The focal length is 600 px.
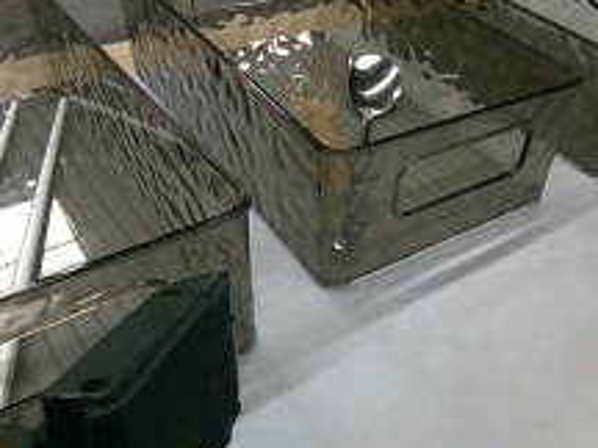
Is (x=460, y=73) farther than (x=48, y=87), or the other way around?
(x=48, y=87)

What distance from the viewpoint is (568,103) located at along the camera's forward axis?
0.287 metres

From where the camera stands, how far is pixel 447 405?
0.756 feet

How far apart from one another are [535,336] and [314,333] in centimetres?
10.0

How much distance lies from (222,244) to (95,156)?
178 mm

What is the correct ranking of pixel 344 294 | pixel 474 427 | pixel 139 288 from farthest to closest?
pixel 344 294 → pixel 474 427 → pixel 139 288

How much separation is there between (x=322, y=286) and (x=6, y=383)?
129 mm

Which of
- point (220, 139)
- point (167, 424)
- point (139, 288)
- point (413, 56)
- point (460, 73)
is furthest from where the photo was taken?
point (413, 56)

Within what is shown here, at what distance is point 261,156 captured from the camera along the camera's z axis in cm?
29.3

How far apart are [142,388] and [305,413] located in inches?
6.73

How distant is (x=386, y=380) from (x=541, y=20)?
0.796 feet

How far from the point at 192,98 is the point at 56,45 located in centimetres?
7.9

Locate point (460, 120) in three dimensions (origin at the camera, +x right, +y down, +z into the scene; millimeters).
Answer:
(70, -45, 253)

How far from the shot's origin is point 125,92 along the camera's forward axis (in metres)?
0.285

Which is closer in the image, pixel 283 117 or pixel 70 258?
pixel 283 117

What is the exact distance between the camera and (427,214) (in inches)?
11.12

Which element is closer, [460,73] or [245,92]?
[245,92]

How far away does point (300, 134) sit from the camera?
0.247 meters

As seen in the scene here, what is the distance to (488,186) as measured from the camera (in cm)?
29.6

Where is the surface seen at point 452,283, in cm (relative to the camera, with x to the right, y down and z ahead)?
(7.5, 2.9, 28.4)

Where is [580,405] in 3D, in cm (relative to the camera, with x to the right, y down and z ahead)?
(11.5, 7.5, 22.7)

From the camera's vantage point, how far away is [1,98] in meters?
0.409

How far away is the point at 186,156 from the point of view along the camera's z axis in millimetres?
246
